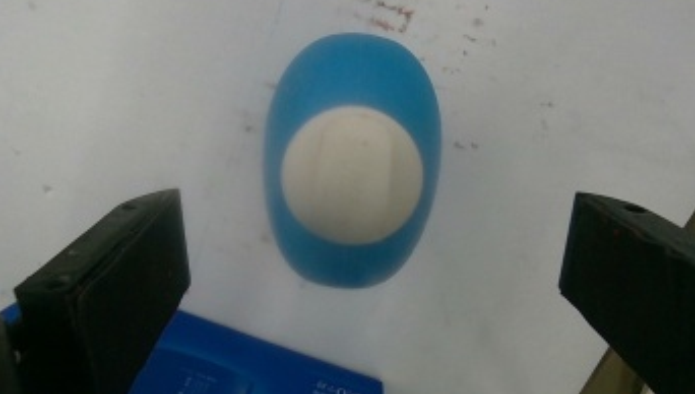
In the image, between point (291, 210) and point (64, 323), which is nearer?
point (64, 323)

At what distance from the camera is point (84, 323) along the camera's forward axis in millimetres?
61

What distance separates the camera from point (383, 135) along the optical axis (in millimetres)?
96

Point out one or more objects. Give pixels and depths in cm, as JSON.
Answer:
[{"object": "blue bottle", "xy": [352, 173], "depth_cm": 9.8}, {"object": "blue box", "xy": [255, 384], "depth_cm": 28.1}]

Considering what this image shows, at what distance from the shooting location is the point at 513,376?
0.34 meters

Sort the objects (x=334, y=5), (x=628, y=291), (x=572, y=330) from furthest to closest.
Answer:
(x=572, y=330) > (x=334, y=5) > (x=628, y=291)

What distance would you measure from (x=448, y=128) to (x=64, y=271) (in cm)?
25.4

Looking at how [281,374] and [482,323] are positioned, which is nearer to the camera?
[281,374]

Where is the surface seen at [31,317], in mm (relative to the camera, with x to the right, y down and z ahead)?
(-44, 17, 59)

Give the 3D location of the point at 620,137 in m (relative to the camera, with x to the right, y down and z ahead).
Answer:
(0.177, -0.039, 0.290)

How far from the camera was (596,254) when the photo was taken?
0.09m

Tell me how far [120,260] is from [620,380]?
0.51 metres

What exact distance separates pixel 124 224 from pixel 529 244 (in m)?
0.29

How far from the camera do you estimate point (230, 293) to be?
31.9 centimetres

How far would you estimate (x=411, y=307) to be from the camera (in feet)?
1.06

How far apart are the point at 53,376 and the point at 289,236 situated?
0.214 ft

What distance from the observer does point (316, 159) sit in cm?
9.9

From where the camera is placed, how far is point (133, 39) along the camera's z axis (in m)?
0.27
